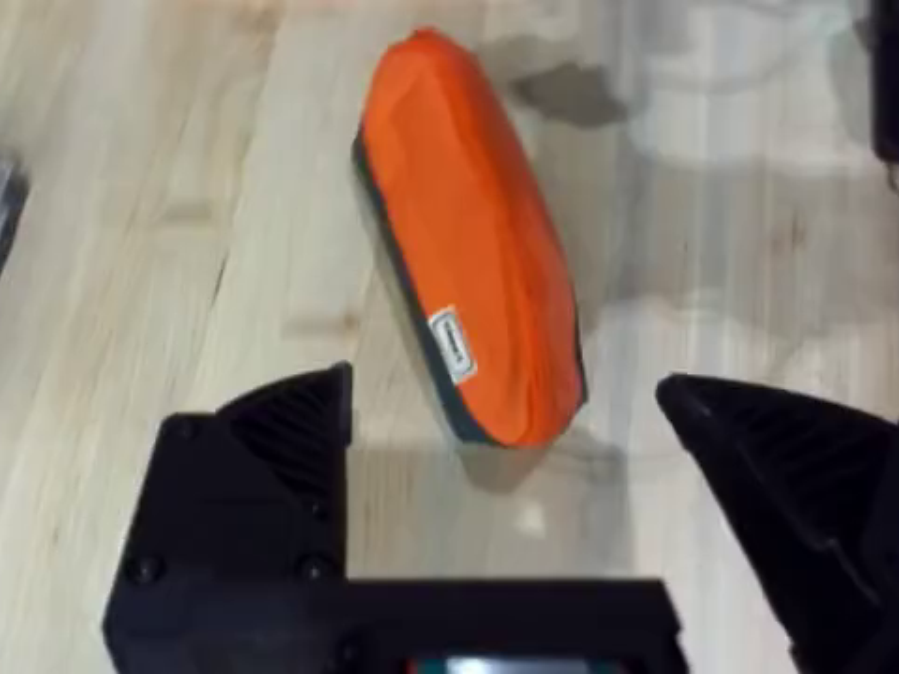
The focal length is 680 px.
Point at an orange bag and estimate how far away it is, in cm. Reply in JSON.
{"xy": [439, 152], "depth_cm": 33.6}
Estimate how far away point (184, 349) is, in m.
0.41
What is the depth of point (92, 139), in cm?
44.9
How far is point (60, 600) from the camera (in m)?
0.37
